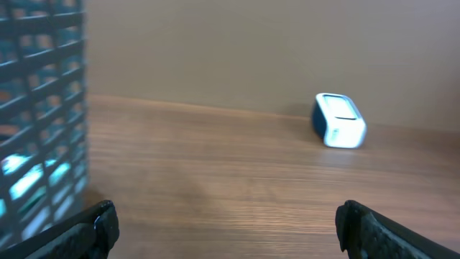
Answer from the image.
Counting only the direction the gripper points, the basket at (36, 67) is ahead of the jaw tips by 9 centimeters.
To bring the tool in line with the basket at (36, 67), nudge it left.
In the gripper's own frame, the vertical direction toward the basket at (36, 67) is up.
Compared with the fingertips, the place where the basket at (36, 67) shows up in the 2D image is higher.
